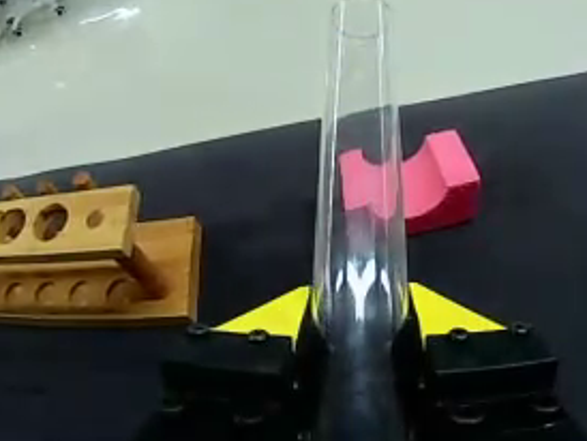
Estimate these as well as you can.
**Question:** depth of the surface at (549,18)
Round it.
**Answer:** The surface at (549,18) sits about 1.6 meters away.

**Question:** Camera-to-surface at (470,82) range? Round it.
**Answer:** Roughly 1.5 meters.

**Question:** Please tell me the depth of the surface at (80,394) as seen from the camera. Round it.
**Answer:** Looks like 0.2 meters.

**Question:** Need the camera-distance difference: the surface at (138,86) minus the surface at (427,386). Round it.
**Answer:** That's about 1.7 meters.

